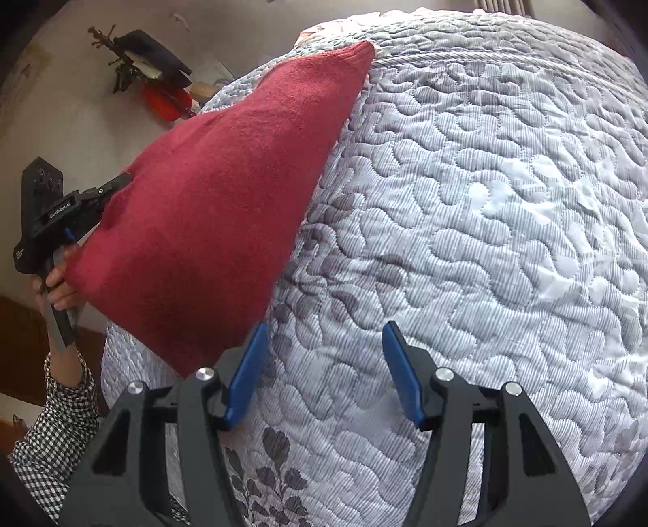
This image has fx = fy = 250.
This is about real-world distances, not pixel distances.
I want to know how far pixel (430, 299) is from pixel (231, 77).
287.8 cm
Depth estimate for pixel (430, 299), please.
13.3 cm
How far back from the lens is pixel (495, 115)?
13.7 cm
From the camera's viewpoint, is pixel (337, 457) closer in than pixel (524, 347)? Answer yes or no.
No
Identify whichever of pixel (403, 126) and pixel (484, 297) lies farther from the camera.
Pixel (403, 126)
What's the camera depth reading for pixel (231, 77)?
191.4 cm
